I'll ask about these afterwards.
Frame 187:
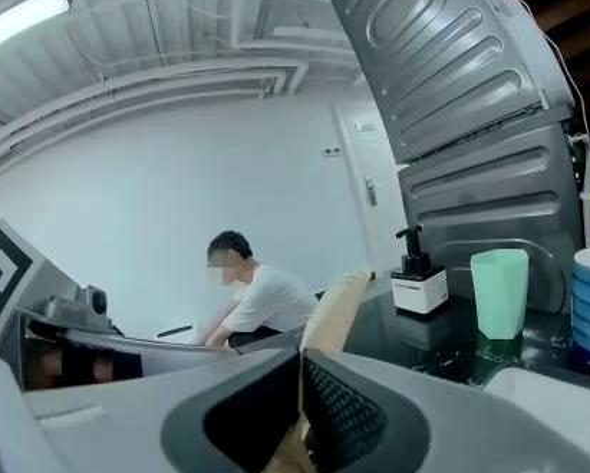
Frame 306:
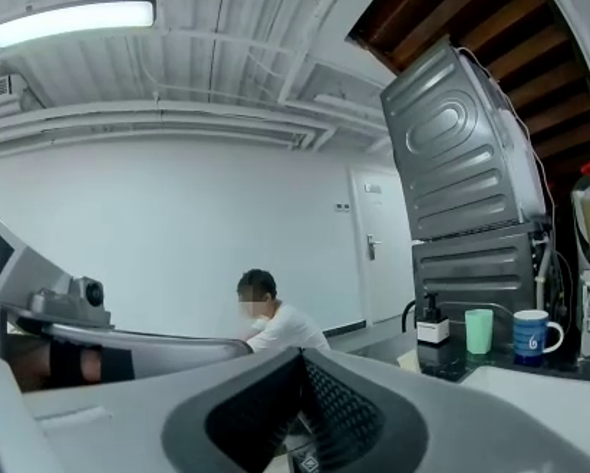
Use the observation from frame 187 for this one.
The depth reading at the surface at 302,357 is 0.10 metres.
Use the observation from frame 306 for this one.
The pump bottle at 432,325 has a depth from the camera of 0.47 metres.
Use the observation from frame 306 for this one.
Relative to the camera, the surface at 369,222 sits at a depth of 2.65 metres.
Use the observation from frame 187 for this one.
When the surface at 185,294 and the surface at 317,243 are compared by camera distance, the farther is the surface at 317,243.
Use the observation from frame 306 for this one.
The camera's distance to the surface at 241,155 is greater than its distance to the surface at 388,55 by 0.88 metres.
